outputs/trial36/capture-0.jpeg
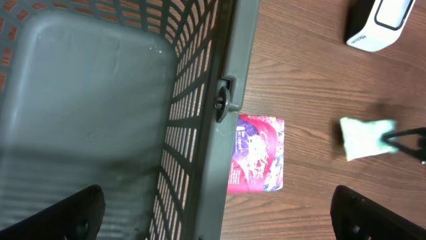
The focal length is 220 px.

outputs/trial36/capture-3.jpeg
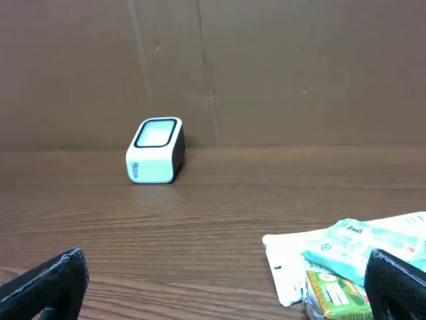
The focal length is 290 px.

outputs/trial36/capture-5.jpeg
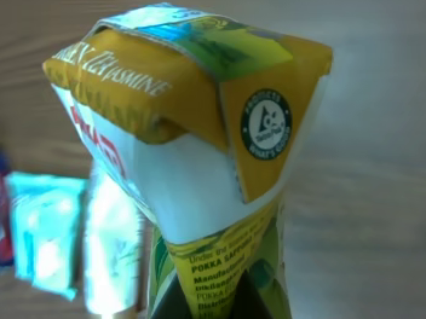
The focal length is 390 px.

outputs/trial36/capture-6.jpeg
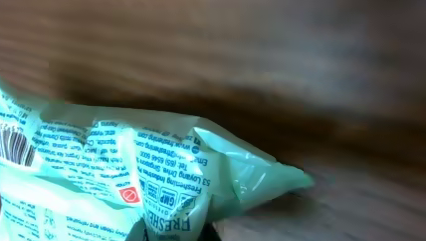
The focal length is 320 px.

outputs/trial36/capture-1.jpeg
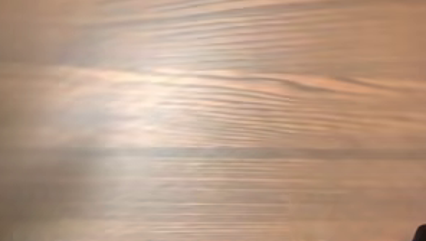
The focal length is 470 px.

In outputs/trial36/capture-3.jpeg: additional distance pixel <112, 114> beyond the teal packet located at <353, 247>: 450mm
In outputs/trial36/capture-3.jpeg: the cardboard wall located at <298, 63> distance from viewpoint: 556mm
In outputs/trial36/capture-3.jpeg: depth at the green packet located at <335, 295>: 225mm
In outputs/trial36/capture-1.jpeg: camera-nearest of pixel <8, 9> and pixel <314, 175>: Pixel <8, 9>
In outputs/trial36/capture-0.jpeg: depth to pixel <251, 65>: 435mm
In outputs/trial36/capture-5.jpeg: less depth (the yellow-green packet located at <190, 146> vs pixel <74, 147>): The yellow-green packet located at <190, 146>
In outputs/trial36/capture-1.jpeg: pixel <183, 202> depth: 436mm
